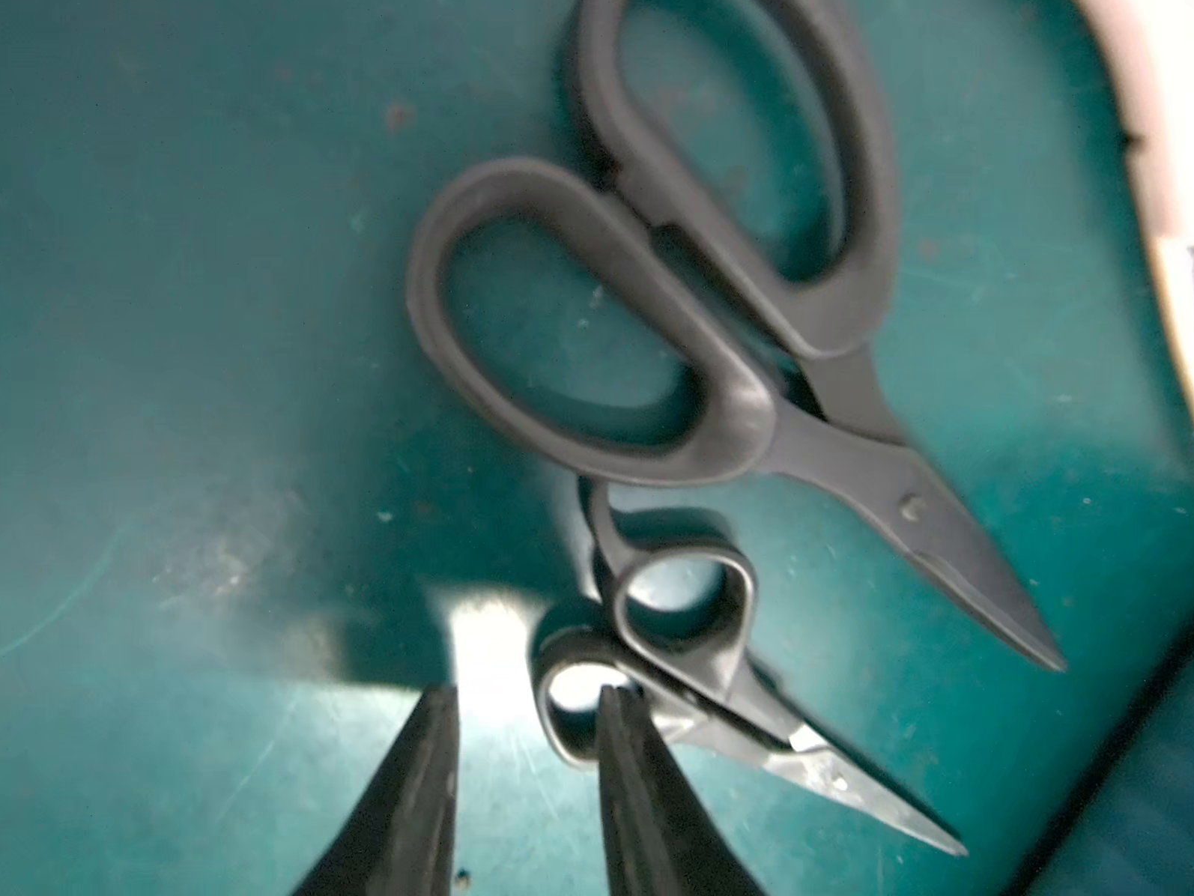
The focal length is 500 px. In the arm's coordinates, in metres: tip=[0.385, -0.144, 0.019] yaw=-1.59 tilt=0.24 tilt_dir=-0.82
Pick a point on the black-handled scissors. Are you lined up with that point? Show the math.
Black-handled scissors: pixel (846, 451)
Going straight down, the gripper lands at: (528, 699)
Error right in the picture: about 0.058 m
Error up in the picture: about 0.047 m
Picture right, in the arm's axes = (cos(yaw), sin(yaw)) = (cos(-1.59), sin(-1.59)) = (-0.019, -1.000)
Picture up, in the arm's axes = (-sin(yaw), cos(yaw)) = (1.000, -0.019)
Move = error right * picture right + error up * picture up = 0.058 * (-0.019, -1.000) + 0.047 * (1.000, -0.019) = (0.046, -0.059) m
New position = tip + move = (0.385, -0.144) + (0.046, -0.059) = (0.431, -0.203) m
Length of the move = sqrt(0.046^2 + (-0.059)^2) = 0.075 m
Lined up (within 0.02 m)? 0.075 >= 0.02, so no
